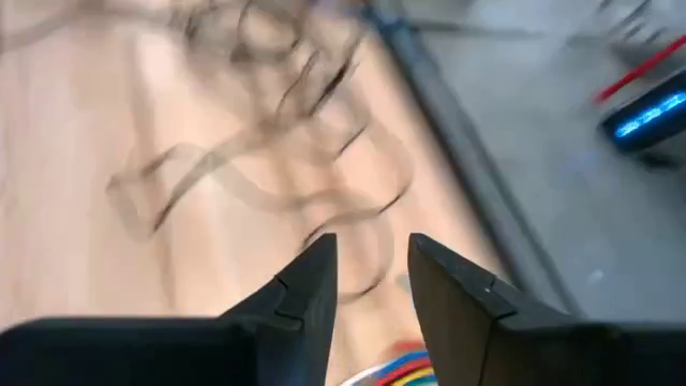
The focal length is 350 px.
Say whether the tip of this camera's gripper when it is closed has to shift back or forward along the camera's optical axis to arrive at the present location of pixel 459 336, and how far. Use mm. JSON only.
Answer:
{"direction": "back", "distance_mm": 36}

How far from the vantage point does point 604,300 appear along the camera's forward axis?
5.094 feet

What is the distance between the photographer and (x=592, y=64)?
2625mm

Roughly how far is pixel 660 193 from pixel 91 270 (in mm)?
2898

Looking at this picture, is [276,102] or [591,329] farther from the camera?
[276,102]

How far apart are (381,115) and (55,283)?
1.137 ft

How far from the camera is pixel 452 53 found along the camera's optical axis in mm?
2020

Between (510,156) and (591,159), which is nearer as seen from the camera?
(510,156)

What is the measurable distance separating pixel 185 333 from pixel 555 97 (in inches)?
105.21

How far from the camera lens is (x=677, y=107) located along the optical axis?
1.896 meters

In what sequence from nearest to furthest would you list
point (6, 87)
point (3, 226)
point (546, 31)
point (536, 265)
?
point (3, 226), point (6, 87), point (536, 265), point (546, 31)

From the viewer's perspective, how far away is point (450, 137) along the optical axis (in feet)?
1.394

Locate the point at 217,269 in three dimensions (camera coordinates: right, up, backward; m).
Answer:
(-0.100, -0.064, -0.276)

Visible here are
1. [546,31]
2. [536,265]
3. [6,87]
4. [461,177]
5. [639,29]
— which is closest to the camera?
[6,87]

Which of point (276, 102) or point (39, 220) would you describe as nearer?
point (39, 220)

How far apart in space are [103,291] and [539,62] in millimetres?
2770

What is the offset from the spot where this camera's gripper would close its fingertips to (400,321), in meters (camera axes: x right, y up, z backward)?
(0.042, -0.099, -0.200)

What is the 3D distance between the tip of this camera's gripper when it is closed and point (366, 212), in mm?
243

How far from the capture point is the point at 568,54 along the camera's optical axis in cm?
256.4

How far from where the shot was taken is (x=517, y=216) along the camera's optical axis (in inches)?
62.81

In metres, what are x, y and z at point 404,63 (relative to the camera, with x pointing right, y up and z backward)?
(0.084, 0.170, -0.464)

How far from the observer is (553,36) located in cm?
260.6

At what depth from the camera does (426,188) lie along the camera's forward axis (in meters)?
0.395

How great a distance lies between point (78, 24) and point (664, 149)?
10.155ft

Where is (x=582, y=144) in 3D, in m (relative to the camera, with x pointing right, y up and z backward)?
(1.466, 0.278, -2.082)

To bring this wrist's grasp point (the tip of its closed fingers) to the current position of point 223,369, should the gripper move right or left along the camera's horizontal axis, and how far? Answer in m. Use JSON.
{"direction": "left", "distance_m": 0.022}

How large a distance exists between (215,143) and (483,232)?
0.301 m
